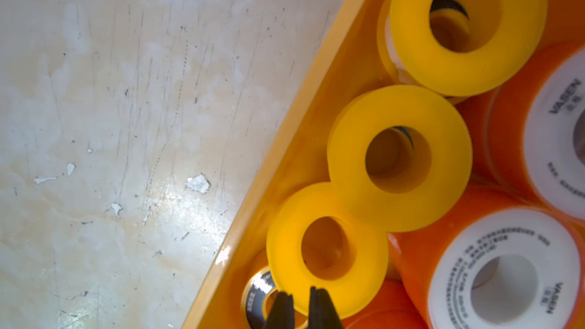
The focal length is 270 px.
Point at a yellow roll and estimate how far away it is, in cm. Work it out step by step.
Position in the image: (401, 196)
Endpoints: (389, 86), (410, 230)
Span in pixels = √((410 - 389)² + (230 - 86)²) = 146 px
Actual span ≈ 5.9 cm
Distance from the camera = focal length · actual span / span in pixels = 270 · 5.9 / 146 = 10.9 cm
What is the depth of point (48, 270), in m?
0.18
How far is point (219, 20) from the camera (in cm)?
15.5
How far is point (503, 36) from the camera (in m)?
0.11
